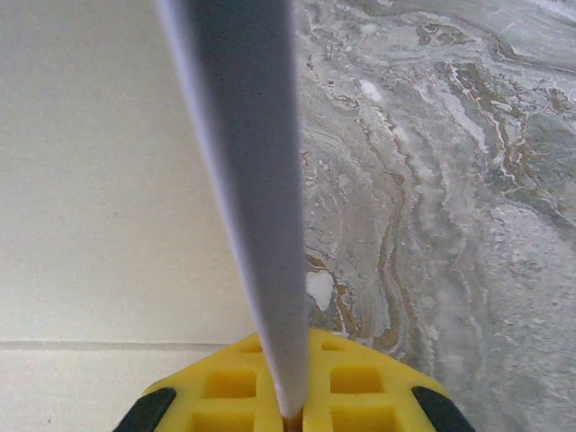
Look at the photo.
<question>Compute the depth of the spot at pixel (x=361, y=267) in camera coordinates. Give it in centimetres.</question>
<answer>Depth: 18.3 centimetres.</answer>
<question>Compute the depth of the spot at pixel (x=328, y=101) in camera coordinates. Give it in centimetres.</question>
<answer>Depth: 27.6 centimetres.</answer>
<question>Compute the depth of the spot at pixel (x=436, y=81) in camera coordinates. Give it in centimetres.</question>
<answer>Depth: 28.5 centimetres.</answer>
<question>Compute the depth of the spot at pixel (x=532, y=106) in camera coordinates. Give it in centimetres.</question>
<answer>Depth: 25.7 centimetres.</answer>
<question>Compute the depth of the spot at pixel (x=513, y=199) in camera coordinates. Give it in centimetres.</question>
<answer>Depth: 20.5 centimetres.</answer>
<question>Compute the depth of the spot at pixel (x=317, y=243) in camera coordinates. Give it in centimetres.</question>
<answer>Depth: 19.4 centimetres.</answer>
